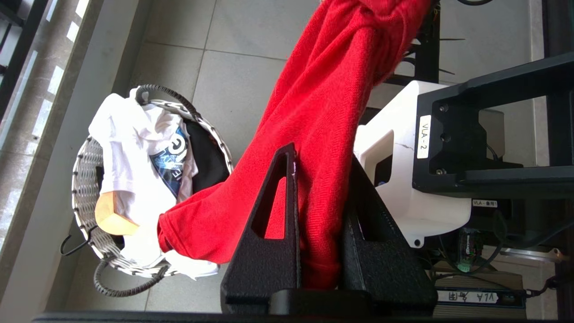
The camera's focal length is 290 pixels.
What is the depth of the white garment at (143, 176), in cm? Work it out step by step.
True size ≈ 20.2 cm
Edge pixels: (101, 189), (194, 161)
Size in the image = √((194 − 101)² + (189 − 161)²) = 97 px
Distance = focal length × true size ÷ size in the image = 290 × 20.2 ÷ 97 = 60.4 cm
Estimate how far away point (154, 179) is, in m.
0.62
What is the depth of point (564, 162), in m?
0.20
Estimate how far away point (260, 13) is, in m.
1.11
